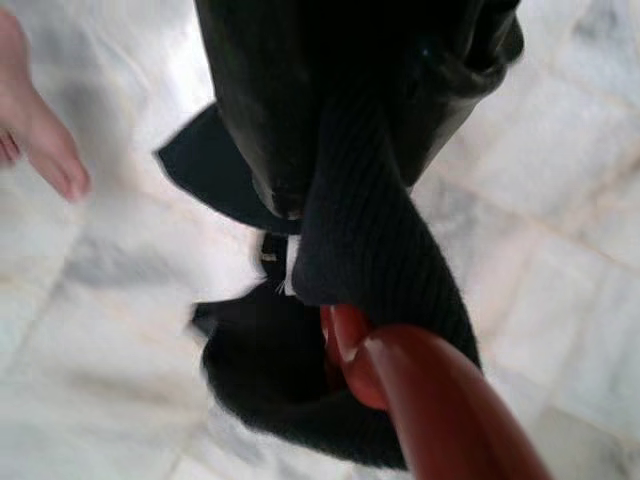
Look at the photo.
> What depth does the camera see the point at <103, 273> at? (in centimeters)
Around 66.3 centimeters.
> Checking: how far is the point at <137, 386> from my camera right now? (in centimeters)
Around 68.9 centimeters.
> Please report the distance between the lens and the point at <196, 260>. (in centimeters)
Around 66.0 centimeters.
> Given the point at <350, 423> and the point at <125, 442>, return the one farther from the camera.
The point at <125, 442>.
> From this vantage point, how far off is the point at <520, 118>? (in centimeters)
Around 65.3 centimeters.
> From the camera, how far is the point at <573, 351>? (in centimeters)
Around 72.3 centimeters.
